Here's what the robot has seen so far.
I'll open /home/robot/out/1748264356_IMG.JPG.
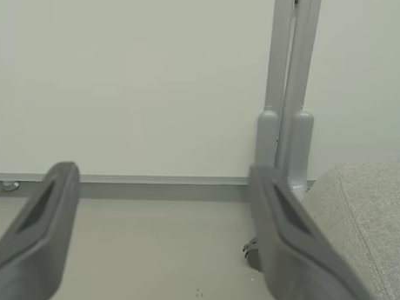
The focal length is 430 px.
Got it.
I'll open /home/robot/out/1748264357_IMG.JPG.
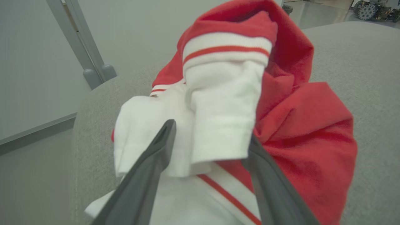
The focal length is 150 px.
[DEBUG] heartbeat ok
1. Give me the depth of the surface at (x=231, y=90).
Approximately 8.6 centimetres
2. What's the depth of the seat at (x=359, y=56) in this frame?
Approximately 28.6 centimetres
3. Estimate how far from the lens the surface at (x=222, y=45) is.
Approximately 9.3 centimetres
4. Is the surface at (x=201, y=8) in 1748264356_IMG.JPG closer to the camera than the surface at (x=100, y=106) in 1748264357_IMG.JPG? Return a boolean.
False
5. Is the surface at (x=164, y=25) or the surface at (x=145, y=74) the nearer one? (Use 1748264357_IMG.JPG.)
The surface at (x=145, y=74)
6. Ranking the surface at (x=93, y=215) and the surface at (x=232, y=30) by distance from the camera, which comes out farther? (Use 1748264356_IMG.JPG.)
The surface at (x=93, y=215)
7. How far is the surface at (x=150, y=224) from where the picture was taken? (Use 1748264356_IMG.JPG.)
Approximately 89.8 centimetres
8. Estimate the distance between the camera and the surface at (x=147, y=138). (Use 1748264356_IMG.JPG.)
Approximately 87.5 centimetres
